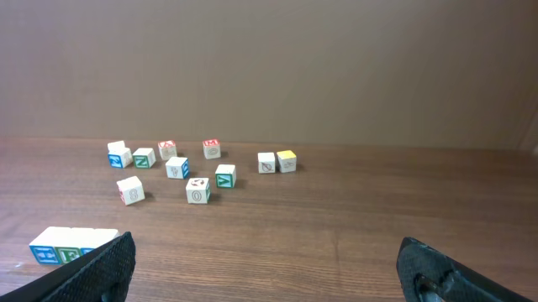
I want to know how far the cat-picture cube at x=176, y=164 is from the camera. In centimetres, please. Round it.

48

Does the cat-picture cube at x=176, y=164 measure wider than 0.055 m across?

nope

